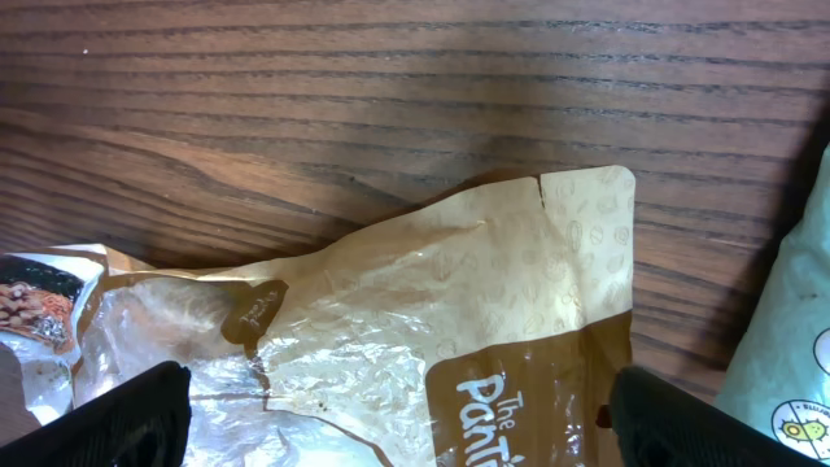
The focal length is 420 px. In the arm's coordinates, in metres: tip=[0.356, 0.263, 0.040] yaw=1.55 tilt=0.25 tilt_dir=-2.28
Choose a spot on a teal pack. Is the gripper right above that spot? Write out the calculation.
Teal pack: at (773, 396)
Where the gripper would land: (429, 329)
Gap right in the image: about 0.083 m
Gap up in the image: about -0.004 m
Image right, in the arm's axes = (cos(yaw), sin(yaw)) = (cos(1.55), sin(1.55)) = (0.021, 1.000)
Image up, in the arm's axes = (-sin(yaw), cos(yaw)) = (-1.000, 0.021)
Move = gap right * image right + gap up * image up = 0.083 * (0.021, 1.000) + (-0.004) * (-1.000, 0.021) = (0.006, 0.083) m
New position = tip + move = (0.356, 0.263) + (0.006, 0.083) = (0.362, 0.346) m
Distance to move = sqrt(0.006^2 + 0.083^2) = 0.083 m
Lined up (within 0.02 m)? 0.083 >= 0.02, so no
